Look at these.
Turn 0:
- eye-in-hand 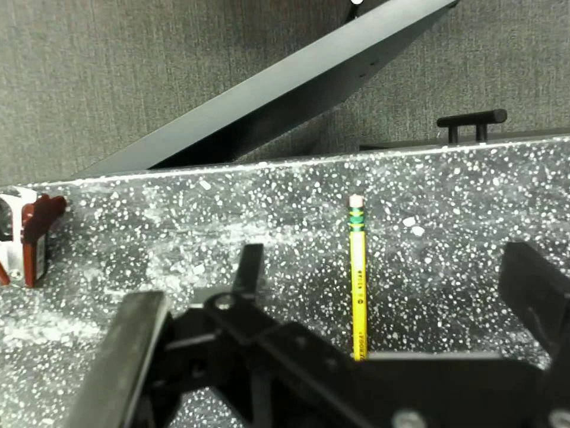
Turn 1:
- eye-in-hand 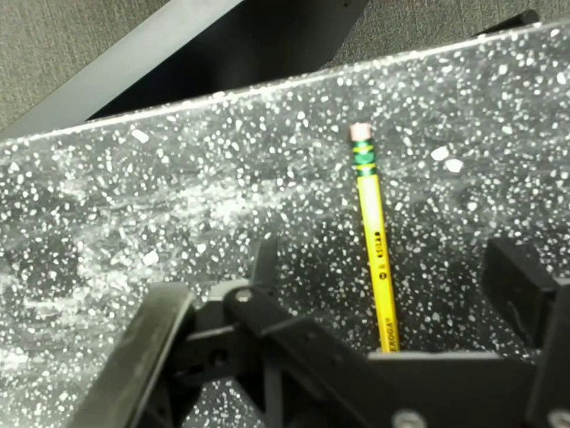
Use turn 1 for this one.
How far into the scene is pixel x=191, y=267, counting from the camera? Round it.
18 centimeters
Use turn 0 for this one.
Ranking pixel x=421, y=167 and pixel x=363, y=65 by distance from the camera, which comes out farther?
pixel x=363, y=65
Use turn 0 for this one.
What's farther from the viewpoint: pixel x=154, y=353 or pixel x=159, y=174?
pixel x=159, y=174
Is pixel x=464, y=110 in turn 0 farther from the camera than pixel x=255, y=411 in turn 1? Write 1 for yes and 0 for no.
1
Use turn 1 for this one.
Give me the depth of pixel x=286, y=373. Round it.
10 centimeters
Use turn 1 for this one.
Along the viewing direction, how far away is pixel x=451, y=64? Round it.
16 centimeters
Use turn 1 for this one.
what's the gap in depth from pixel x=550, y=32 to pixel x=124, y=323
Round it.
3 centimeters
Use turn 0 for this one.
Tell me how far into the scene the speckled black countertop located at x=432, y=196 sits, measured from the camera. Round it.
24 centimeters
